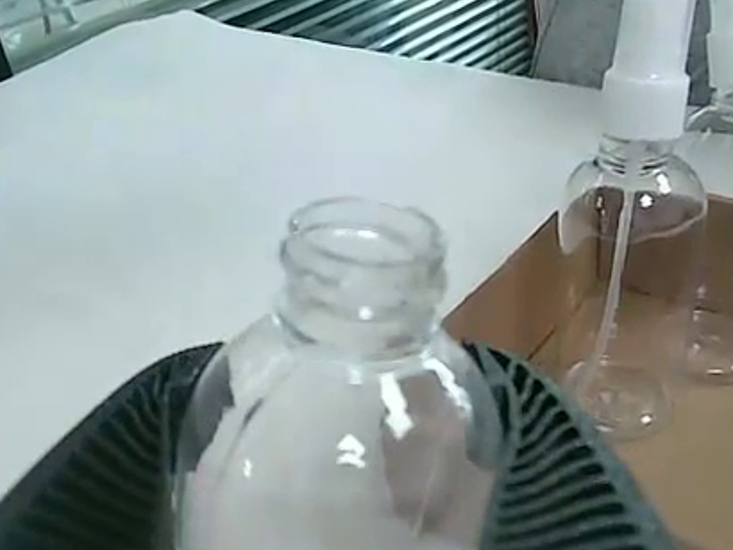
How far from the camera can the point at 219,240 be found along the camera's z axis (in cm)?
43.5

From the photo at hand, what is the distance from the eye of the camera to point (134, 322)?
386 millimetres

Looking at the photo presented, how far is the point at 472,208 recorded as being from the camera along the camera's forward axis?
1.444ft

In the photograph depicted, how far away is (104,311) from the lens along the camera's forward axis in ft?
1.293

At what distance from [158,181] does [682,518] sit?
0.348m

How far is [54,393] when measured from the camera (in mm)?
353

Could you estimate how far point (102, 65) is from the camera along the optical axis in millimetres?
672

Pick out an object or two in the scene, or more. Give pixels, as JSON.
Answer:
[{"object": "clear bottle", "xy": [349, 474]}]

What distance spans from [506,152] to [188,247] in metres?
0.199

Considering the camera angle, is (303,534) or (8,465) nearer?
(303,534)

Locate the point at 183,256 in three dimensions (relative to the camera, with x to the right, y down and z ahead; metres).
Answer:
(-0.098, -0.010, 0.425)

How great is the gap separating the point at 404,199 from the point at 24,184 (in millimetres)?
246

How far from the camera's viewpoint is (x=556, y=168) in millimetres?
468

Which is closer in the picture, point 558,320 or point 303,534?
point 303,534

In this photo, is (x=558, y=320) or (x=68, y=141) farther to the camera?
(x=68, y=141)

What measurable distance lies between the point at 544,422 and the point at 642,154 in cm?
17.2

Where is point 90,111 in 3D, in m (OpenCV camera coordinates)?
(-0.206, -0.122, 0.590)

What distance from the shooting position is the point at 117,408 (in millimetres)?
104
